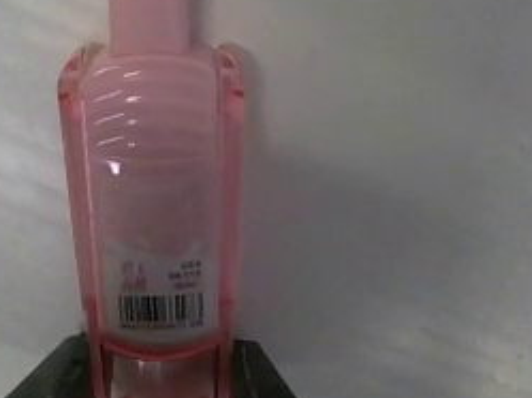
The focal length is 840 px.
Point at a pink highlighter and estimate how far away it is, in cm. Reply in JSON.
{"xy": [152, 206], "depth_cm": 12.2}
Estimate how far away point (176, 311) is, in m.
0.13
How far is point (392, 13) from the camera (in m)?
0.12
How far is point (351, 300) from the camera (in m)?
0.14
